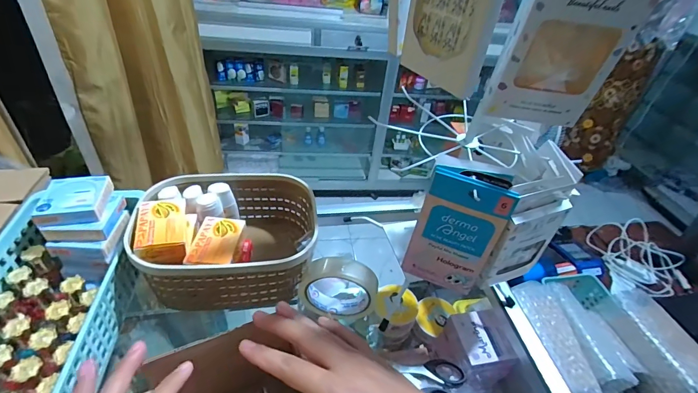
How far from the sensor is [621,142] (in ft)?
7.73

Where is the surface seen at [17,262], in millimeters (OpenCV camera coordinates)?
(-383, 76, 412)

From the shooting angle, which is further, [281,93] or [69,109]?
[281,93]

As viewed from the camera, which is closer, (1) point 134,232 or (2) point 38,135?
(1) point 134,232

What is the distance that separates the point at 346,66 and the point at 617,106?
72.67 inches

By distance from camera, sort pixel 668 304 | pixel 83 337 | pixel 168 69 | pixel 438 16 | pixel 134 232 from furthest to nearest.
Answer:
pixel 168 69 > pixel 668 304 > pixel 134 232 > pixel 83 337 > pixel 438 16

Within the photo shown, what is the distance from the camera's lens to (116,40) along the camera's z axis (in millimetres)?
901

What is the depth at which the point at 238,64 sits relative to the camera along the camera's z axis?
5.532 ft

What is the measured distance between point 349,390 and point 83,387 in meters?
0.20

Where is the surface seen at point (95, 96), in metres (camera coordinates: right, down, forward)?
(-0.641, -0.252, 0.901)

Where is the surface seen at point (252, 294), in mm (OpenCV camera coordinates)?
(-118, 120, 436)

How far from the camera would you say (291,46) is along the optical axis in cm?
166.1

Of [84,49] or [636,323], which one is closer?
[636,323]

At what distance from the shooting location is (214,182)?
49.4 centimetres

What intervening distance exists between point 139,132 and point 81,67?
9.62 inches

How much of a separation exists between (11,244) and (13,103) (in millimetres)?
1411

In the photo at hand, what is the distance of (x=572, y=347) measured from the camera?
505mm

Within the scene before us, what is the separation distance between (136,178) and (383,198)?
4.753 ft

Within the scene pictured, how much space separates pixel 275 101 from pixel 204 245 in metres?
1.52

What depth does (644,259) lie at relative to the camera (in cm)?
87.8

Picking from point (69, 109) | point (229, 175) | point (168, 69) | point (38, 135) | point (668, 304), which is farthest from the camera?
point (38, 135)

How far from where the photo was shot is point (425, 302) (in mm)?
689

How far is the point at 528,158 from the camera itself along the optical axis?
0.38m
